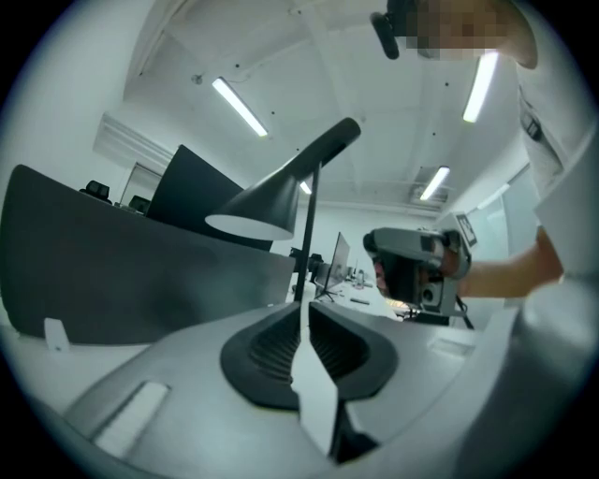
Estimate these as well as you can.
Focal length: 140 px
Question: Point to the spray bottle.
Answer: No spray bottle visible

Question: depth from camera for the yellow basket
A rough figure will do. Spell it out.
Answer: Not visible

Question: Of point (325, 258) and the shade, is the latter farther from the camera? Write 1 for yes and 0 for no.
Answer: 0

